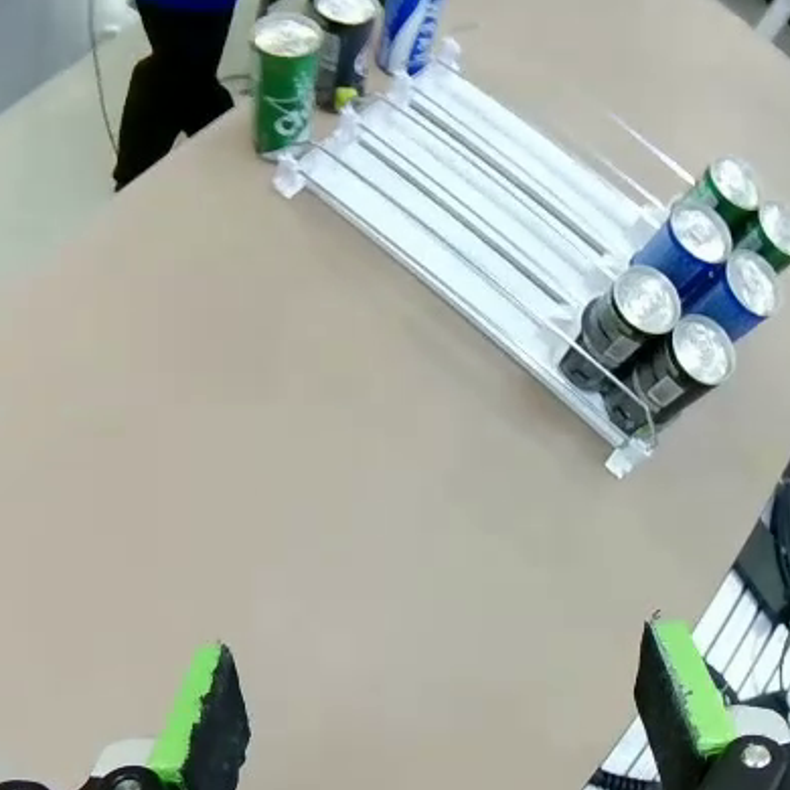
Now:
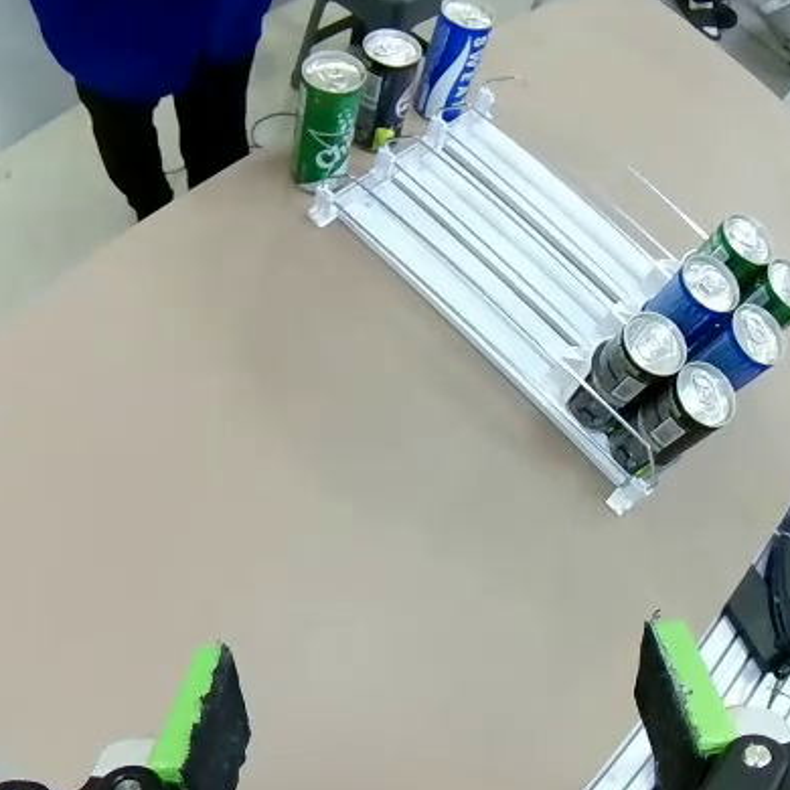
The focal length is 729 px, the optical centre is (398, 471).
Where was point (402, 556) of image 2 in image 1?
[395, 537]
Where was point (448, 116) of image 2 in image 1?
[412, 70]
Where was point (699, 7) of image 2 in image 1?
out of view
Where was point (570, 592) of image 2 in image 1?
[572, 562]
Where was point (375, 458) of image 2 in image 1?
[360, 437]
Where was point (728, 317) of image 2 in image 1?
[721, 266]
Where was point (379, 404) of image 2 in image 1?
[361, 379]
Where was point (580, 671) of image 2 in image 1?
[587, 643]
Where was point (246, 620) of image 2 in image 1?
[238, 618]
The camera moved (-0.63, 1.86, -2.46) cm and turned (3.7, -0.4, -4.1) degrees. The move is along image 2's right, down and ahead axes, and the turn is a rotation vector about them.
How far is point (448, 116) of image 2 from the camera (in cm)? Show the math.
Same point in image 1: (412, 70)
Lens distortion: too large to triangulate
Depth by eye ~ 70.1 cm
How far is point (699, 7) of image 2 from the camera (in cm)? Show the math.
Same point in image 1: out of view, so can't triangulate
Depth by eye ~ 227.0 cm
